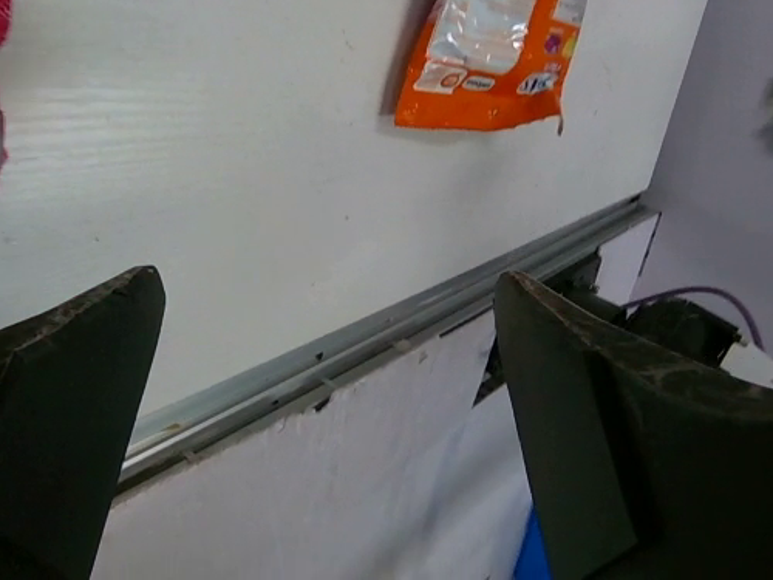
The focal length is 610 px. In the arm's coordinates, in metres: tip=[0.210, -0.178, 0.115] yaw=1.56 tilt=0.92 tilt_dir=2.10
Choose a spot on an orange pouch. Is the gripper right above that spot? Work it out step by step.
Orange pouch: pixel (493, 50)
Spot straight below the gripper: (116, 177)
Offset right in the picture ≈ 0.189 m
Offset up in the picture ≈ 0.019 m
Picture right, in the arm's axes = (cos(yaw), sin(yaw)) = (cos(1.56), sin(1.56)) = (0.011, 1.000)
Picture up, in the arm's axes = (-sin(yaw), cos(yaw)) = (-1.000, 0.011)
Move = offset right × picture right + offset up × picture up = 0.189 × (0.011, 1.000) + 0.019 × (-1.000, 0.011) = (-0.017, 0.189) m
Goal = tip + move = (0.210, -0.178) + (-0.017, 0.189) = (0.193, 0.011) m
Length of the move = √((-0.017)² + 0.189²) = 0.190 m
Lined up (within 0.02 m)? 0.190 ≥ 0.02, so no
